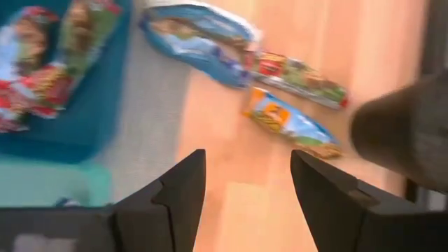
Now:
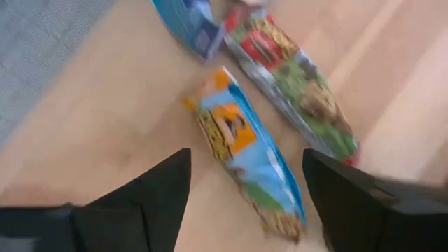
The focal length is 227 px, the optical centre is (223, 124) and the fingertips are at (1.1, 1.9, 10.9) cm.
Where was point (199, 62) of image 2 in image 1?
[241, 91]
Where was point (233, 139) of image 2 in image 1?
[279, 118]
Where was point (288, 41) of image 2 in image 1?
[279, 57]
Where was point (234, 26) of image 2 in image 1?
[251, 64]
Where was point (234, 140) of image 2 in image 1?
[280, 118]
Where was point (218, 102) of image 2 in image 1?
[263, 105]
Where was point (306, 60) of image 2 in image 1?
[295, 61]
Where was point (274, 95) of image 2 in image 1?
[286, 87]
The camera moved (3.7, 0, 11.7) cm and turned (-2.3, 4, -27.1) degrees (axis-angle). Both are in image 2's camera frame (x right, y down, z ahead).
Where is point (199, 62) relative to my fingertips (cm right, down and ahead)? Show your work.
Same point in image 1: (241, 91)
Lens distortion: small
Without the rotation = (241, 91) rotated by (2.3, -4, 27.1) degrees = (241, 90)
Parallax in x = 241 - 199 = 42 px
Pixels from centre = 241 - 223 = 18 px
Depth = (focal length * move right - pixels from centre * move ahead) / parallax = (227 * 3.7 - 18 * 11.7) / 42 = (839.9 - 210.6) / 42 = 629.3 / 42 = 15.0 cm
Right of the camera = (x - centre x) * depth / focal length = (199 - 223) * 15.0 / 227 = -1.6 cm
Down from the camera = (y - centre y) * depth / focal length = (62 - 124) * 15.0 / 227 = -4.1 cm
Offset = (right, down, depth) - fingertips = (-1.6, -4.1, 15.0) - (1.1, 1.9, 10.9) = (-2.7, -6.0, 4.1) cm
Would closing now pinch that exact spot? no
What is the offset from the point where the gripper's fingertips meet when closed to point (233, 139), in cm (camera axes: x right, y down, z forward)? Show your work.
Same point in image 1: (279, 118)
Lens distortion: small
Without the rotation = (279, 118) rotated by (2.3, -4, 27.1) degrees = (262, 132)
Parallax in x = 262 - 233 = 29 px
Pixels from centre = 262 - 223 = 39 px
Depth = (focal length * move right - pixels from centre * move ahead) / parallax = (227 * 3.7 - 39 * 11.7) / 29 = (839.9 - 456.3) / 29 = 383.6 / 29 = 13.2 cm
Right of the camera = (x - centre x) * depth / focal length = (233 - 223) * 13.2 / 227 = 0.6 cm
Down from the camera = (y - centre y) * depth / focal length = (139 - 124) * 13.2 / 227 = 0.9 cm
Offset = (right, down, depth) - fingertips = (0.6, 0.9, 13.2) - (1.1, 1.9, 10.9) = (-0.5, -1.0, 2.3) cm
Would closing now pinch that exact spot? no
